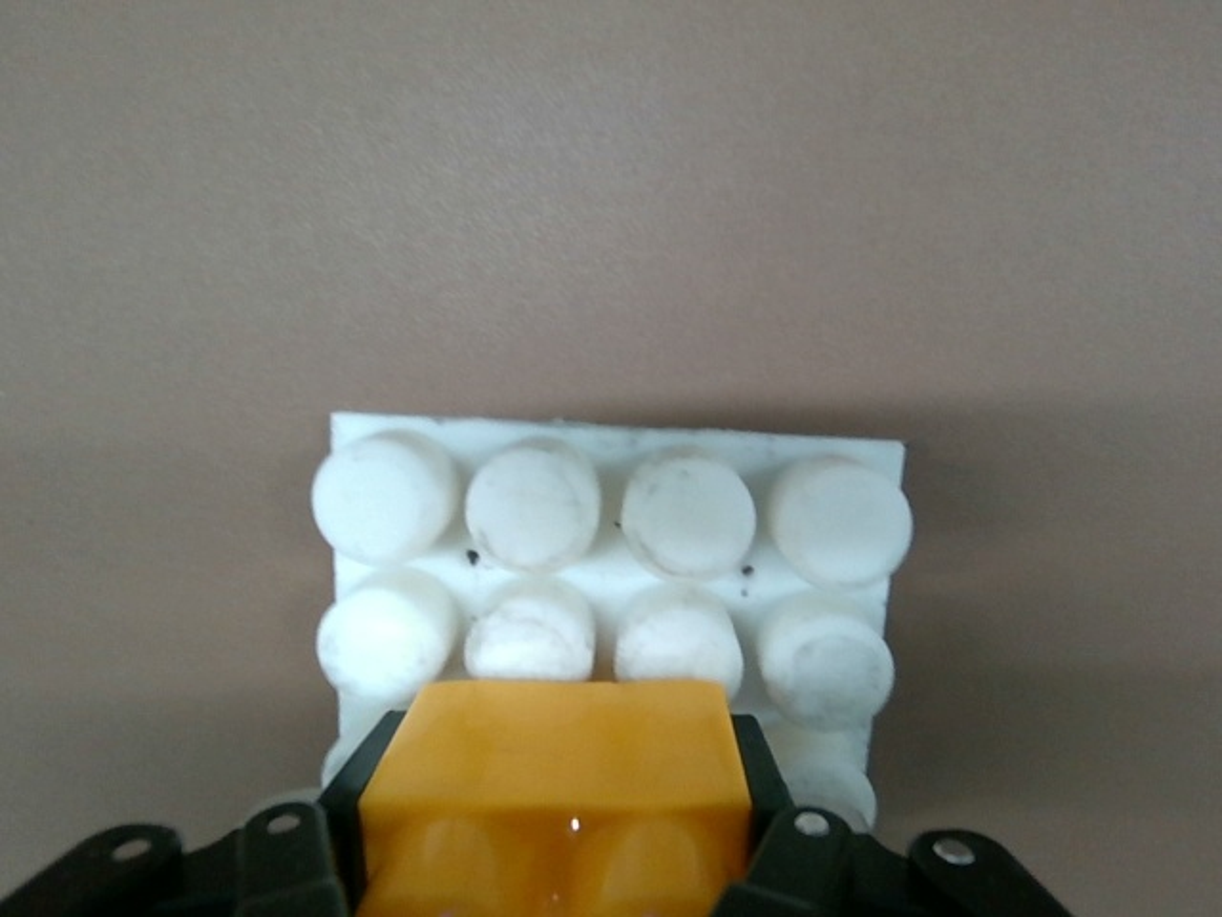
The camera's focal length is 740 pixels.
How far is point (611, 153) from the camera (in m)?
0.155
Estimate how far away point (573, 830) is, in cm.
10.7
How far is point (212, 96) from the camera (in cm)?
15.5
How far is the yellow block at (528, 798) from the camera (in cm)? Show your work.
Physical size ~ 5.9 cm
Edge pixels: (361, 798), (749, 798)
Apparent size = 749 - 361 = 388 px
Distance from the camera = focal length * physical size / apparent size = 740 * 5.9 / 388 = 11.3 cm
